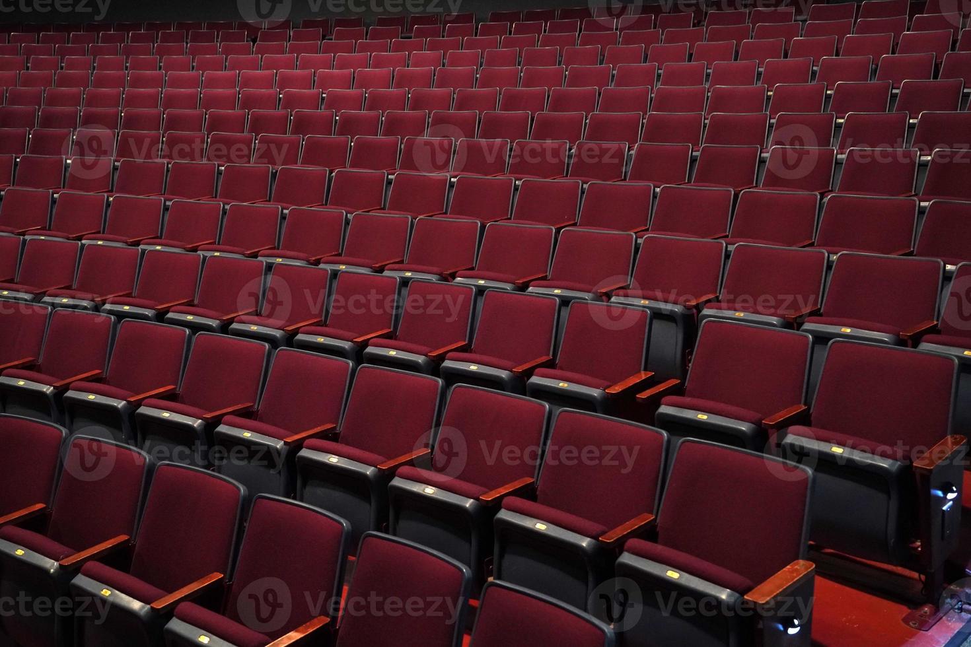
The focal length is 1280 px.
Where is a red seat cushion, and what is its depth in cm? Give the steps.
Position in the image: (688, 564)
Opposite edges: (627, 543), (752, 588)
Size in pixels = √((752 − 627)² + (588 − 543)²) = 133 px
Physical size ≈ 41.2 cm
Depth = focal length × physical size ÷ size in pixels = 1280 × 41.2 ÷ 133 = 396.5 cm
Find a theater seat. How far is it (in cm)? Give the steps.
Position in the image: (884, 456)
Opposite edges: (866, 343), (929, 593)
Size in pixels = √((929 − 866)² + (593 − 343)²) = 258 px
Physical size ≈ 90.8 cm
Depth = focal length × physical size ÷ size in pixels = 1280 × 90.8 ÷ 258 = 450.5 cm
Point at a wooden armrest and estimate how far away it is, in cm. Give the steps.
Position in the image: (185, 593)
Opposite edges: (152, 609), (221, 574)
Size in pixels = √((221 − 152)² + (609 − 574)²) = 77 px
Physical size ≈ 25.3 cm
Depth = focal length × physical size ÷ size in pixels = 1280 × 25.3 ÷ 77 = 420.6 cm
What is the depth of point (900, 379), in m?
4.660
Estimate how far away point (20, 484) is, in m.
5.026
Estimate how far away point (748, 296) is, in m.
5.757
